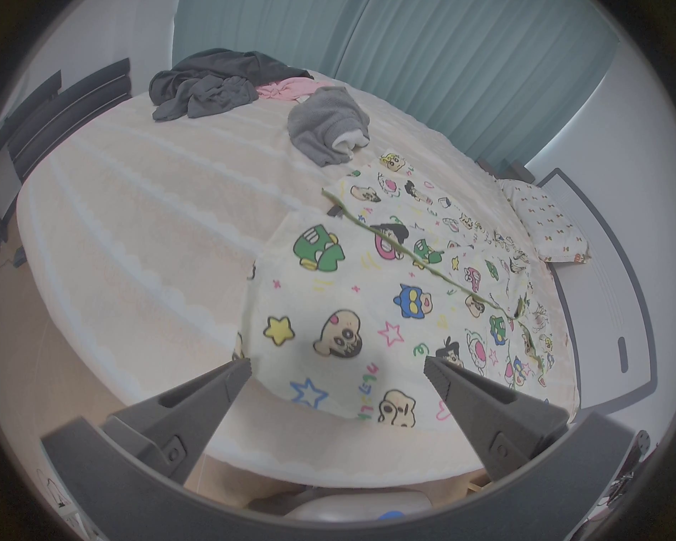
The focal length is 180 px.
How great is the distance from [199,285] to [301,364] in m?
0.101

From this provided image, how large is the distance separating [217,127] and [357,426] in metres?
0.446

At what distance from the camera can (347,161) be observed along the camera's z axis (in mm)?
295

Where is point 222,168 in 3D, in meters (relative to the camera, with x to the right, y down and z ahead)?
(-0.147, -0.130, 0.193)

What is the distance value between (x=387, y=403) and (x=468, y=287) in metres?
0.204

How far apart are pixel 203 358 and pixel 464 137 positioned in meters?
1.829

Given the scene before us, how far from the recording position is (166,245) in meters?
0.127

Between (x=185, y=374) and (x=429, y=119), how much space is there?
1726 millimetres

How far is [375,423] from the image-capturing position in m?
0.124

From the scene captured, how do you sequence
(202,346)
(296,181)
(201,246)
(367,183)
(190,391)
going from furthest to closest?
(367,183)
(296,181)
(201,246)
(202,346)
(190,391)

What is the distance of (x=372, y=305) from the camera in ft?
0.560

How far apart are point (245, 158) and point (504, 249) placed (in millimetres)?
582

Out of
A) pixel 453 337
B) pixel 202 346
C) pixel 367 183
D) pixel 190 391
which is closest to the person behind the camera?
pixel 190 391

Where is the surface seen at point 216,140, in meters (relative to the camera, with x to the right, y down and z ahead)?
(-0.188, -0.201, 0.216)

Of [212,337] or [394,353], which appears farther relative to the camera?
[394,353]

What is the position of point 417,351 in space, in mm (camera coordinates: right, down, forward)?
(79, 79, 165)

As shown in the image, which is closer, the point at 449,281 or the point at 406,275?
the point at 406,275

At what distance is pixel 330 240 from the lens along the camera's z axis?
17.7 cm

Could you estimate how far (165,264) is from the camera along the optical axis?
12.0 centimetres

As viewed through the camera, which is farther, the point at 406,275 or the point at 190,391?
the point at 406,275

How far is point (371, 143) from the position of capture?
374 millimetres

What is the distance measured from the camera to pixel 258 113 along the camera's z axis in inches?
11.59

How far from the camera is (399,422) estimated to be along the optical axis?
5.07 inches
